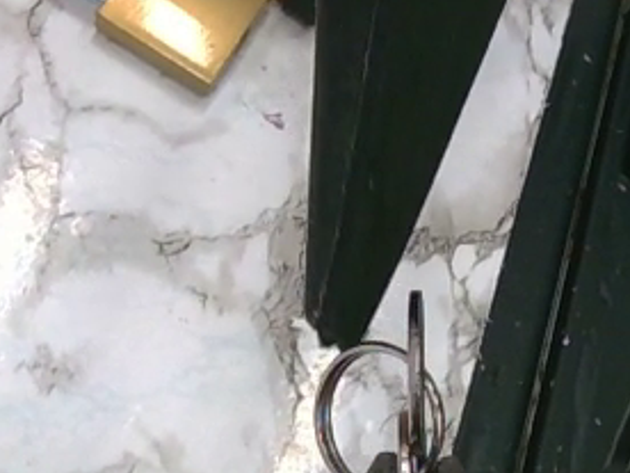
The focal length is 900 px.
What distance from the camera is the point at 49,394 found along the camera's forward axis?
0.292 metres

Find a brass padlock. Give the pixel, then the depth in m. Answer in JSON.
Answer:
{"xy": [190, 1], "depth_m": 0.353}

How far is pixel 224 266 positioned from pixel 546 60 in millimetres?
199

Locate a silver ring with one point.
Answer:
(373, 419)

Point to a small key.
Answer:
(414,378)

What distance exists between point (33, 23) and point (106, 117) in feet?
0.134

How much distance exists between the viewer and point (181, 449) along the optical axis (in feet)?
0.977

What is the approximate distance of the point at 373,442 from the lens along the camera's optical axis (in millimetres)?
322

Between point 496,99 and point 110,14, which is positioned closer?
point 110,14

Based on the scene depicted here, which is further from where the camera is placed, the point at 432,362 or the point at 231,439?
the point at 432,362

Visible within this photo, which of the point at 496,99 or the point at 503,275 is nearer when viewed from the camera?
the point at 503,275

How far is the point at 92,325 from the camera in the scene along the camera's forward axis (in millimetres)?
305

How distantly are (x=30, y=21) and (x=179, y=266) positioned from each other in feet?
0.329

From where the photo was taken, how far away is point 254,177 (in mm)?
349

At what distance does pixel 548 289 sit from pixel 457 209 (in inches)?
2.09

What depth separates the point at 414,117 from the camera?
0.351ft

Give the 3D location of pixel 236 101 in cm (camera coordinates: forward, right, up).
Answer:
(36.0, -2.9, 5.0)

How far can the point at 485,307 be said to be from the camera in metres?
0.362

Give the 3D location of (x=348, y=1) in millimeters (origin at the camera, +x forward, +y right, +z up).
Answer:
(92, 4, 23)

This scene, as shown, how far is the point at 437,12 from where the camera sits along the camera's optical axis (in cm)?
10.1
